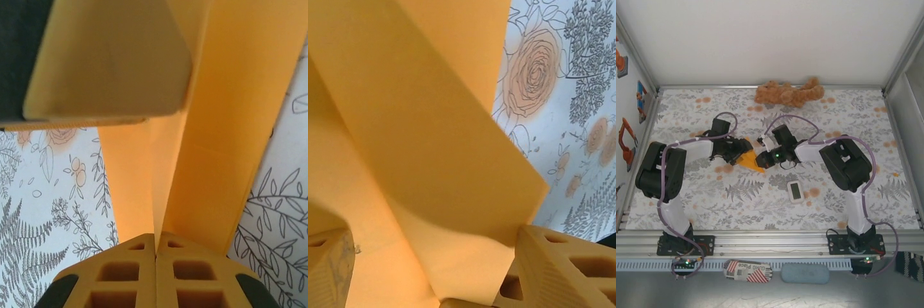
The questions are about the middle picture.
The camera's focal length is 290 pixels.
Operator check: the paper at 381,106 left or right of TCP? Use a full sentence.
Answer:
For alignment with the paper at 381,106, the direction of travel is left.
